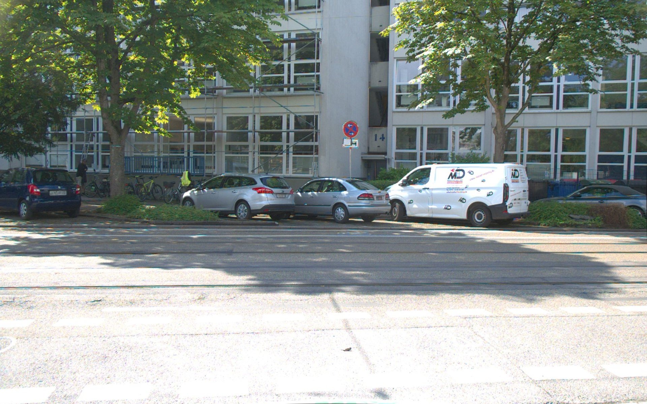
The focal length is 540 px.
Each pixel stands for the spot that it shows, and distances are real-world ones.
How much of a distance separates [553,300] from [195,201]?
45.6 feet

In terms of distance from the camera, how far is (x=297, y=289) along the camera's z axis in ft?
23.7

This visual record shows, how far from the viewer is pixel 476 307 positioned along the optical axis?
646 cm

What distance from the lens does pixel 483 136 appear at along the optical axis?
98.9ft

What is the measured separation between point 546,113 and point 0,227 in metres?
26.9

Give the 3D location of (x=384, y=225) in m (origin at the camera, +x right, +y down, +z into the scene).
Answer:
(1.77, 0.81, 17.14)

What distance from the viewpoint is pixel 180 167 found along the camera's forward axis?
26372 millimetres

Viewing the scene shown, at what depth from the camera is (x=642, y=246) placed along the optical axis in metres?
12.2

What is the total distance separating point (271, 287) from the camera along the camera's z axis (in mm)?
7272

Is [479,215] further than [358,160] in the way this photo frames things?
No

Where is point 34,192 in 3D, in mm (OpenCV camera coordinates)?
(-8582, -173, 15879)

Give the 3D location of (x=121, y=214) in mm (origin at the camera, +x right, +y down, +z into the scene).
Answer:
(-6694, 473, 17536)

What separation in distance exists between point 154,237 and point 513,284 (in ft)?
27.4

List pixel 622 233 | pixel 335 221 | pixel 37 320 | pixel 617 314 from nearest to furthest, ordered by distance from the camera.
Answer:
pixel 37 320 → pixel 617 314 → pixel 622 233 → pixel 335 221

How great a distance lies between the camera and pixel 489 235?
47.1ft

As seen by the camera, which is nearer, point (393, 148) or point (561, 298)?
point (561, 298)

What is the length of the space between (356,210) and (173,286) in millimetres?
10446

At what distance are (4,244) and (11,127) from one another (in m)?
13.5

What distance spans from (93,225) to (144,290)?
9341mm

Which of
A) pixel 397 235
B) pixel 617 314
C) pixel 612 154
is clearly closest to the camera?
pixel 617 314

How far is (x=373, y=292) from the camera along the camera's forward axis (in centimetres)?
717

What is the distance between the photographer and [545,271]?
29.1 ft

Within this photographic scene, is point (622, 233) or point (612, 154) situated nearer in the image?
point (622, 233)
